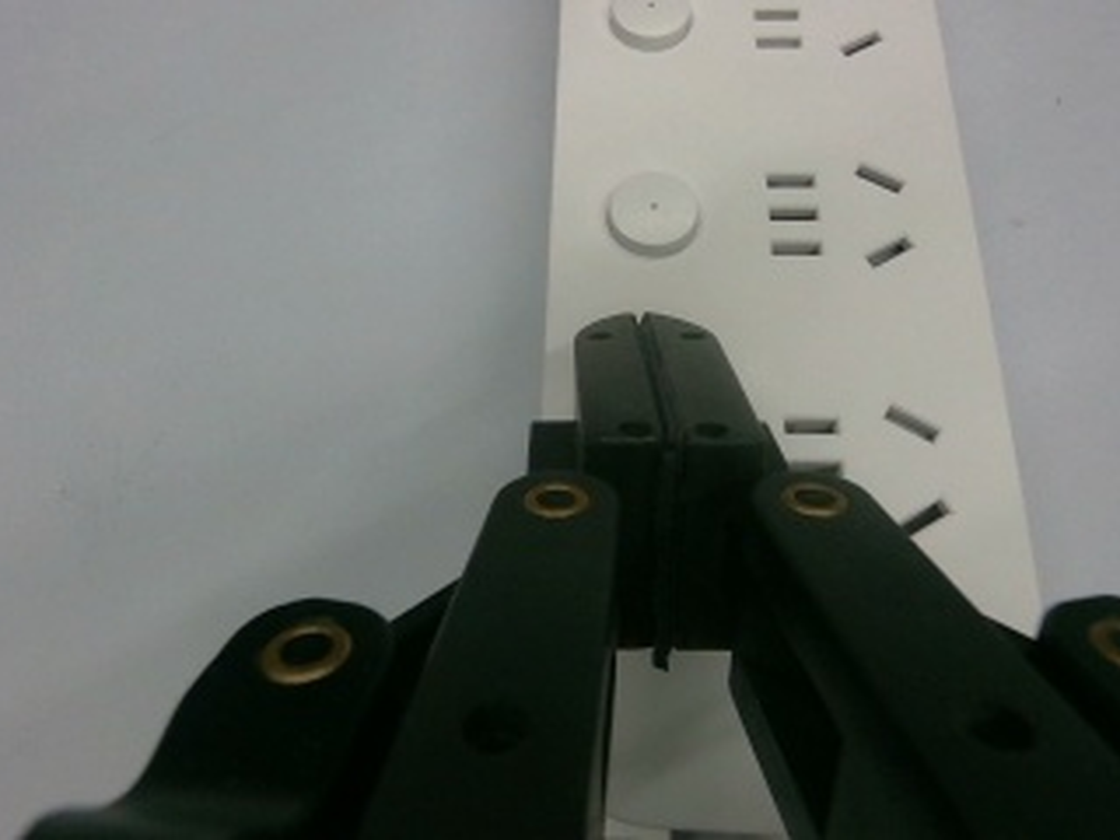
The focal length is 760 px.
A gripper closing on the round switch button needs an opening of about 1.5 cm.
The camera sees the round switch button at a depth of 12.5 cm.
